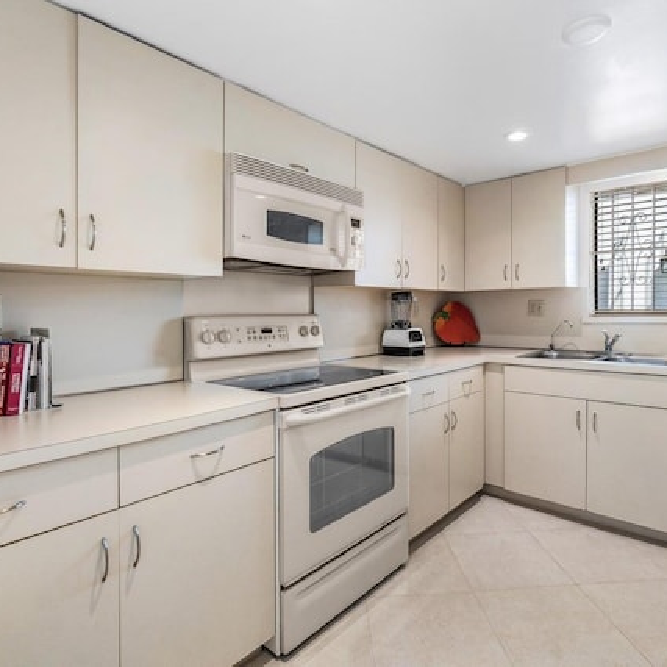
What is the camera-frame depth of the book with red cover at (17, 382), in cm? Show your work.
Edge pixels: (20, 341), (14, 415)
Real size across the view ≈ 22.6 cm
Size in the image = √((20 − 14)² + (415 − 341)²) = 74 px
Focal length ≈ 460 px
Distance = focal length × real size / size in the image = 460 × 22.6 / 74 = 140.5 cm
